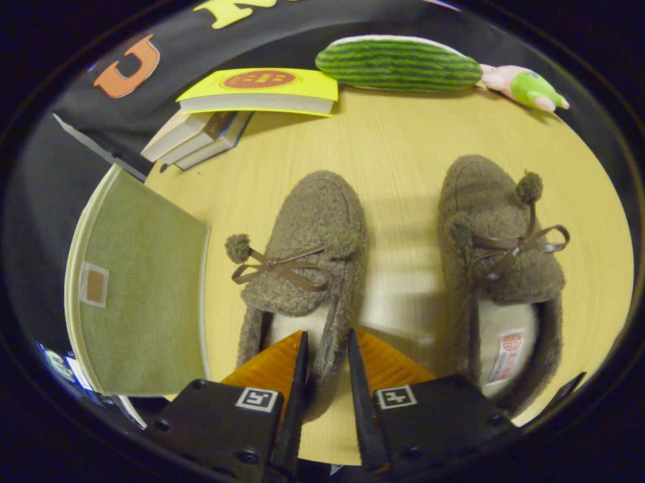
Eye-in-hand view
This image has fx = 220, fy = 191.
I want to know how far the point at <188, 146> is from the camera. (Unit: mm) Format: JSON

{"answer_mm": 325}

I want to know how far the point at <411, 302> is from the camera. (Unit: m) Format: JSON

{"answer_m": 0.164}

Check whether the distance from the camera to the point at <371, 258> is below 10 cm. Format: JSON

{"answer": false}

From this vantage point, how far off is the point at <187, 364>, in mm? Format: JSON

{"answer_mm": 190}

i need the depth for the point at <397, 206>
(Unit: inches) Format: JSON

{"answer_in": 8.1}

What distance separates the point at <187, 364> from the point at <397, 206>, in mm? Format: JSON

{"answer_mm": 320}

